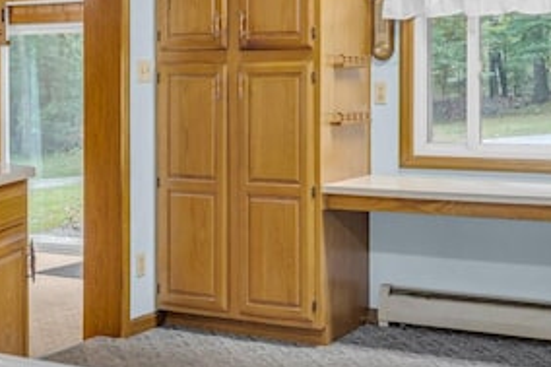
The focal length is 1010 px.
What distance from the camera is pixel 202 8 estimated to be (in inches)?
193

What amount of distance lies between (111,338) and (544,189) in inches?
84.1

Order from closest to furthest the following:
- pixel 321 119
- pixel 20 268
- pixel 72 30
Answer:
pixel 20 268 < pixel 321 119 < pixel 72 30

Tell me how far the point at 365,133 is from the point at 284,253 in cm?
86

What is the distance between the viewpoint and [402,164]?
5246mm

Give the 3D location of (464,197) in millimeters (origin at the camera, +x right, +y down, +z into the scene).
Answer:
(822, 57, 4449)

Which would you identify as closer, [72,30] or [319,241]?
[319,241]

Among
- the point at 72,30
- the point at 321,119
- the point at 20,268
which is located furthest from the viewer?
the point at 72,30

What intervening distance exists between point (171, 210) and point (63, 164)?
3391 mm

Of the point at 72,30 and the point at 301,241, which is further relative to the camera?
the point at 72,30

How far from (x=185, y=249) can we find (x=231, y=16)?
1.17 meters

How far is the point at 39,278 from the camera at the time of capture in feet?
21.7

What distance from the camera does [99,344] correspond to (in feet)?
15.7

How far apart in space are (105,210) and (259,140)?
2.71 ft

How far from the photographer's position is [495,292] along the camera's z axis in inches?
199

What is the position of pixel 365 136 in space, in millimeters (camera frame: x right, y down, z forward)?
(466, -242, 5256)

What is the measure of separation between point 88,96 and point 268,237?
1126 mm

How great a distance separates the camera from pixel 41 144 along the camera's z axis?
27.0 ft

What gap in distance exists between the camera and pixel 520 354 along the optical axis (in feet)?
15.3

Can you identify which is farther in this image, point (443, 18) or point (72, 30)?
point (72, 30)

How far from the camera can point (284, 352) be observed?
15.4 ft

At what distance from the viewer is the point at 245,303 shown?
16.1ft

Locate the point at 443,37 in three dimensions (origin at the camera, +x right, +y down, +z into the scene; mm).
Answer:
(852, -741, 5158)
